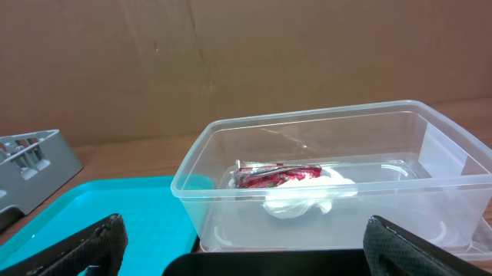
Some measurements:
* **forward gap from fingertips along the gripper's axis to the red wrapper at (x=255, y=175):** 22.2 centimetres
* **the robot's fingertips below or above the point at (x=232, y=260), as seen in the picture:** Above
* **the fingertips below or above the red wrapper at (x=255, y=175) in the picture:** Below
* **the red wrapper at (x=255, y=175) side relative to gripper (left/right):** Right
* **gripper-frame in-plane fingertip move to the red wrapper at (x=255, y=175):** 1.5 centimetres right, 12.1 centimetres down
